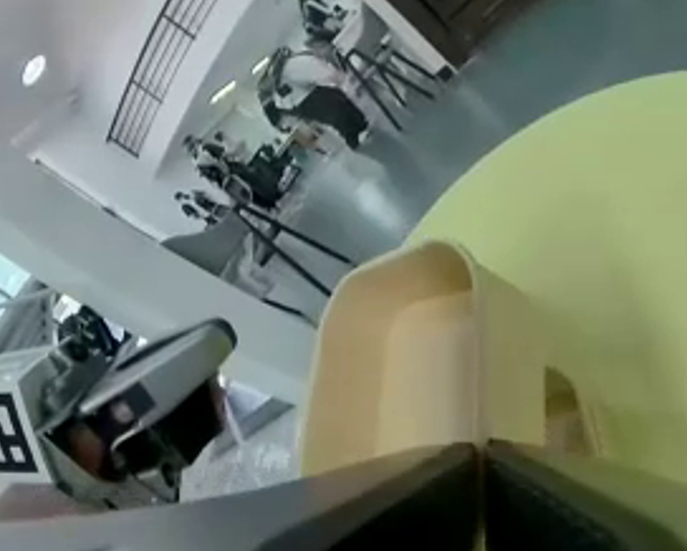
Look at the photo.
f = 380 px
Operator: In this picture, how far from the camera is the spot at pixel (657, 29) in feet?
Robot: 2.7 feet
Operator: Give me the depth of the spot at pixel (519, 102). Measure in feet.
Robot: 4.4 feet
Operator: Depth order question: does the spot at pixel (647, 94) come after the spot at pixel (281, 375) going away from the camera?
Robot: no
